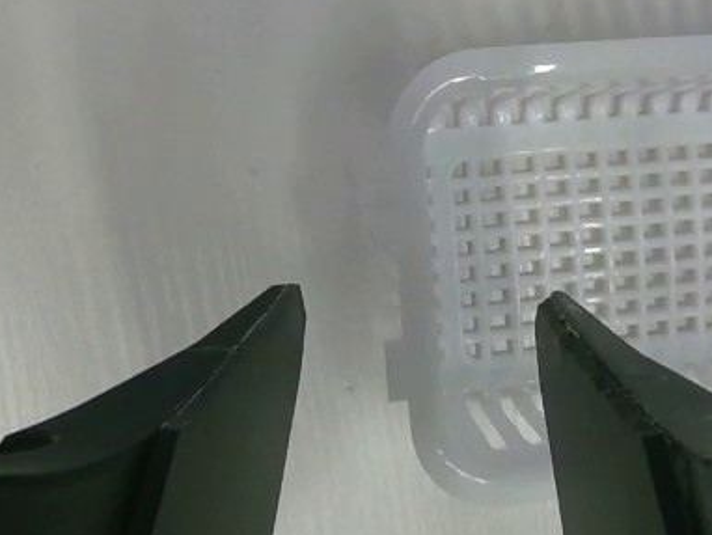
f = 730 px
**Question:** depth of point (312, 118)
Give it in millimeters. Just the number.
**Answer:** 200

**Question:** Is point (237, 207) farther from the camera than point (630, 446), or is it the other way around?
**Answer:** point (237, 207)

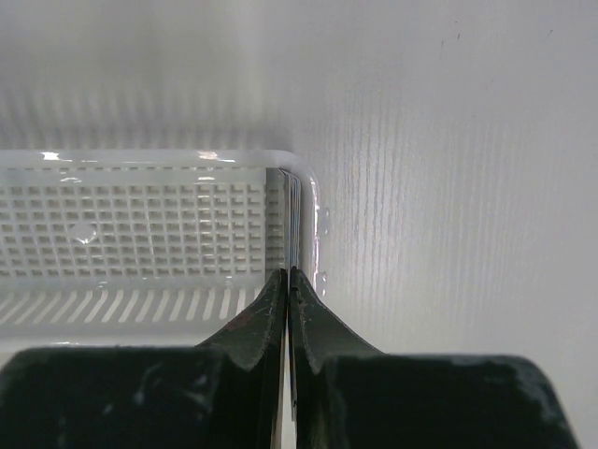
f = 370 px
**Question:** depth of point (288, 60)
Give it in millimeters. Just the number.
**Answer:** 195

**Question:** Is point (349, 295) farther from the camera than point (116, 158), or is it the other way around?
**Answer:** point (349, 295)

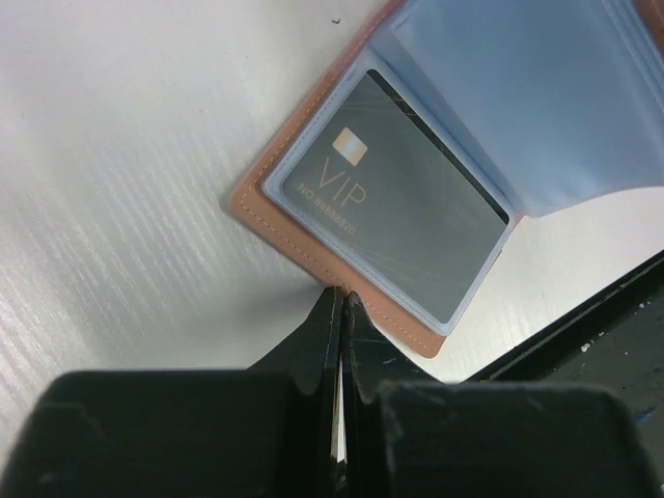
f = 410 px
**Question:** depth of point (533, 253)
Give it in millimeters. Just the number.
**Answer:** 188

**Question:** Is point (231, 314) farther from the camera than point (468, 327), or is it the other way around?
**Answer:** point (468, 327)

